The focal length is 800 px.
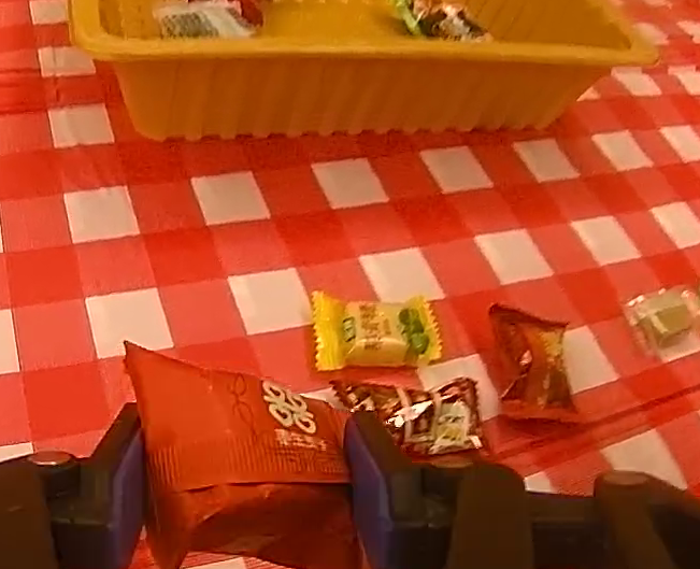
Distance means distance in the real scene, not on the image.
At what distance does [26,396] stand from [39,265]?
0.059 m

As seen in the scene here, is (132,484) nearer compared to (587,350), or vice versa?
(132,484)

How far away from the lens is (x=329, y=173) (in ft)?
1.161

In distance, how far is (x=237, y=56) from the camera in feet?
0.955

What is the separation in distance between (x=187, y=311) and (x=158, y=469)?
16.2 cm

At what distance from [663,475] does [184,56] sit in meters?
0.239

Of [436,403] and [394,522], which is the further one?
[436,403]

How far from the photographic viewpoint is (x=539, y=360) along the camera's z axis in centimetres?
28.4

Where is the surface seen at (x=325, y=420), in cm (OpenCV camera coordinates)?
(-0.4, 2.5, 14.5)

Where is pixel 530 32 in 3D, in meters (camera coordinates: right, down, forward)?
(0.105, -0.141, 0.433)

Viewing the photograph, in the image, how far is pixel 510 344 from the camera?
11.49 inches

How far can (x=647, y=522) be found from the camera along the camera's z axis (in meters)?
0.087

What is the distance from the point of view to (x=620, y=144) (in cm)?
41.9

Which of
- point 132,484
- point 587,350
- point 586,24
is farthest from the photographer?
point 586,24

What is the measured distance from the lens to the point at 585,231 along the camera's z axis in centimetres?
36.6

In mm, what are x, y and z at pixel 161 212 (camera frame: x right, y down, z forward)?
(-76, -29, 317)

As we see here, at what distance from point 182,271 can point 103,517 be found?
0.209 m

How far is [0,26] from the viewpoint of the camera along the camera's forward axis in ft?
1.245

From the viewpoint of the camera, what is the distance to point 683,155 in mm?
429

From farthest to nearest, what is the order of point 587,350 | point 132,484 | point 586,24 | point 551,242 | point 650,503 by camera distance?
point 586,24 > point 551,242 > point 587,350 > point 132,484 > point 650,503

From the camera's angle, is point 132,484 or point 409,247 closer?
point 132,484

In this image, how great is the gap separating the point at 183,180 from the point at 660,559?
0.284 metres

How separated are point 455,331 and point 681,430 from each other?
0.332ft
